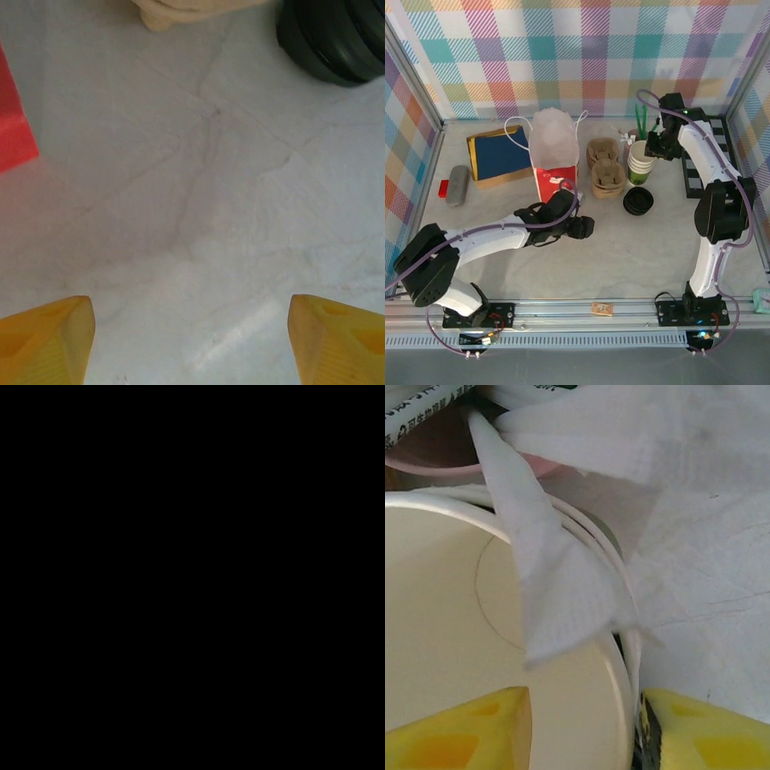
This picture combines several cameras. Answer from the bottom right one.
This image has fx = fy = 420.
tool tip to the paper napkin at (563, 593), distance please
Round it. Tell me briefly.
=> The gap from the gripper tips to the paper napkin at (563, 593) is around 3 centimeters.
